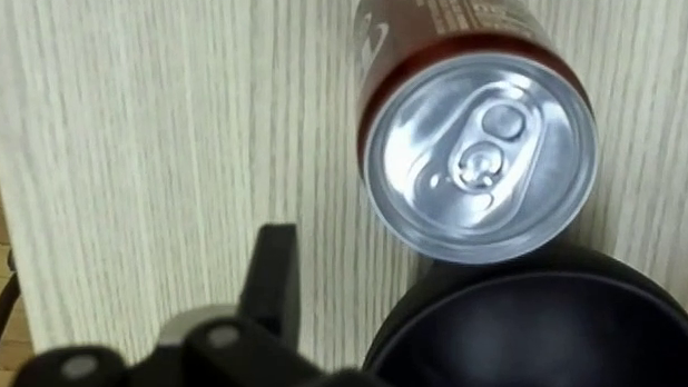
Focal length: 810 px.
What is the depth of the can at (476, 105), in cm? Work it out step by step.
Actual size ≈ 5.1 cm
Opposite edges: (358, 109), (588, 102)
Size in pixels = √((588 − 358)² + (109 − 102)²) = 230 px
Depth = focal length × actual size / size in pixels = 810 × 5.1 / 230 = 18.0 cm
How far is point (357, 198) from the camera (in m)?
0.310
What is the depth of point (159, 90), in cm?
28.9
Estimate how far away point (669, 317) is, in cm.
26.5
